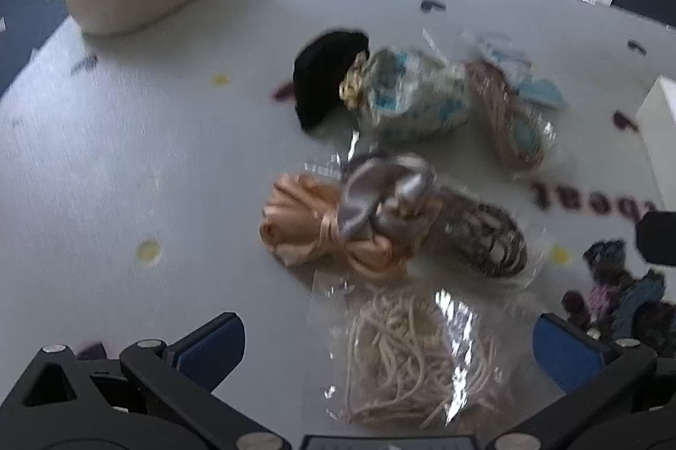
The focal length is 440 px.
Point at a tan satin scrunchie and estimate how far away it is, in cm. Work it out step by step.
Position in the image: (300, 212)
Opposite edges: (264, 207), (407, 261)
Span in pixels = sqrt((407 - 264)^2 + (261 - 207)^2) = 153 px
Real span ≈ 8.0 cm
Depth = focal length * real span / span in pixels = 440 * 8.0 / 153 = 23.0 cm
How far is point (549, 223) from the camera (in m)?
0.276
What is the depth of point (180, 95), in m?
0.306
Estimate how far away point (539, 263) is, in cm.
25.8
